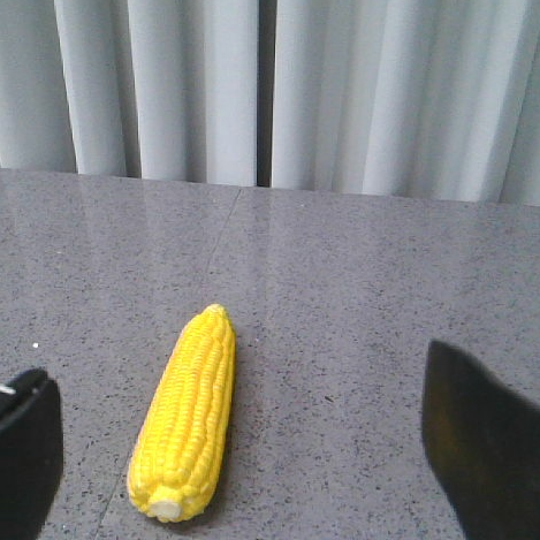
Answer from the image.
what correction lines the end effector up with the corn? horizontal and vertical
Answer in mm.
32 to the left, 132 down
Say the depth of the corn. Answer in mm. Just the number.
326
